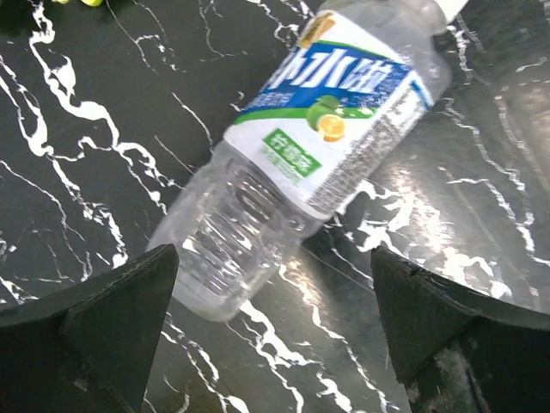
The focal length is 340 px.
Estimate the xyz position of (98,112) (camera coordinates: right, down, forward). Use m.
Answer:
(-0.118, -0.065, 0.221)

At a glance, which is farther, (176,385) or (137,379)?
(176,385)

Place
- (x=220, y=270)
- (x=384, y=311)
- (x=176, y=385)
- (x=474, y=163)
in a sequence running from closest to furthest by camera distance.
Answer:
(x=384, y=311) → (x=220, y=270) → (x=474, y=163) → (x=176, y=385)

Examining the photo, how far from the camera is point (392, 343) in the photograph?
0.122 metres

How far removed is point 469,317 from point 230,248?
0.109m

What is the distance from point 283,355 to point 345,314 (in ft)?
0.178

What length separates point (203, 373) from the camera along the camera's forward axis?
24.6 centimetres

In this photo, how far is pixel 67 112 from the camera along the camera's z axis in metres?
0.224

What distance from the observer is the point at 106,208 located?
0.233 metres

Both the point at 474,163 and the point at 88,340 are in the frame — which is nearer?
the point at 88,340

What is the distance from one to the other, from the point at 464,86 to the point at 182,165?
0.575 feet

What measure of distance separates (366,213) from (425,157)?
0.157 feet

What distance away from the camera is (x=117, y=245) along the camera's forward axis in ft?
0.777

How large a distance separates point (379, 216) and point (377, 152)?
72mm

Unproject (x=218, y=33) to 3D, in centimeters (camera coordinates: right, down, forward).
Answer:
(-3.5, -10.6, 20.1)

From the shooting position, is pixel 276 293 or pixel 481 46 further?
pixel 276 293

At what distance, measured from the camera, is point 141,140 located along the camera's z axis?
0.220m

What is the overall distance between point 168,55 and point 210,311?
0.511ft

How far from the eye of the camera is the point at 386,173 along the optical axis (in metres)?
0.202

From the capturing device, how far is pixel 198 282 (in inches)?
6.56

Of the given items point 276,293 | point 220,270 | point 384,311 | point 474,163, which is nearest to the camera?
point 384,311

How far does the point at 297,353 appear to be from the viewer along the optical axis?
0.232 meters

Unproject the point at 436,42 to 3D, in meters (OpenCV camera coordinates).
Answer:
(0.089, -0.093, 0.185)
